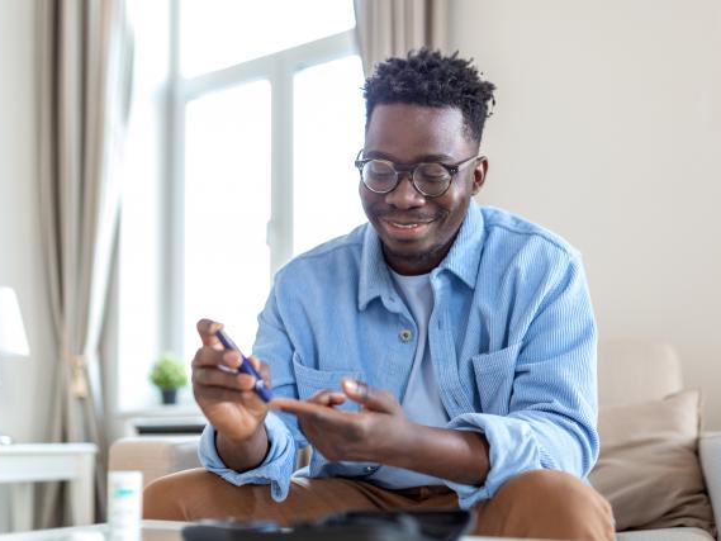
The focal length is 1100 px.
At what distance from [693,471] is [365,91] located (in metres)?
1.01

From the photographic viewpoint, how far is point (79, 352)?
14.2 feet

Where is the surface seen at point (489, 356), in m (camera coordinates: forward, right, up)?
(1.73, 0.20, -0.14)

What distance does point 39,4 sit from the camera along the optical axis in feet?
14.9

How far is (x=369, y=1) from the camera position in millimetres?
3553

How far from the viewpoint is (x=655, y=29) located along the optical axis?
2.96m

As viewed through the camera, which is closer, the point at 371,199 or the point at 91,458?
the point at 371,199

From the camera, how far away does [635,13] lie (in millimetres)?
3001

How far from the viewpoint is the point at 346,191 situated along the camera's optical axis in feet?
13.5

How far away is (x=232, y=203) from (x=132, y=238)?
1.40ft

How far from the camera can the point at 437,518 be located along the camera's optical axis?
3.56 feet

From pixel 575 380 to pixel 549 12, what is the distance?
70.8 inches

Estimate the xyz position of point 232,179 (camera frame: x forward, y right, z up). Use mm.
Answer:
(4505, -524, 374)

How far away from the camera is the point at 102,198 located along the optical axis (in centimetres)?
427

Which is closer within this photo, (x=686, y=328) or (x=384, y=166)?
(x=384, y=166)

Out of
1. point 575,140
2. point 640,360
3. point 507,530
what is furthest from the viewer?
point 575,140

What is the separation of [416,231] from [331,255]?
0.78ft

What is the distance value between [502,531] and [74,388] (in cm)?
315

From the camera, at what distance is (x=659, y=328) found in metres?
2.86

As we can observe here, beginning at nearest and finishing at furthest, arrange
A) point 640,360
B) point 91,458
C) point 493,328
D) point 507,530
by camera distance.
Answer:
point 507,530
point 493,328
point 640,360
point 91,458

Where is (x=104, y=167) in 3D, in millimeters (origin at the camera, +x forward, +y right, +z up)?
(4279, -995, 399)

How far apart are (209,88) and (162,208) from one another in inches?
21.2

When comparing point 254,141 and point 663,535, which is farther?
point 254,141
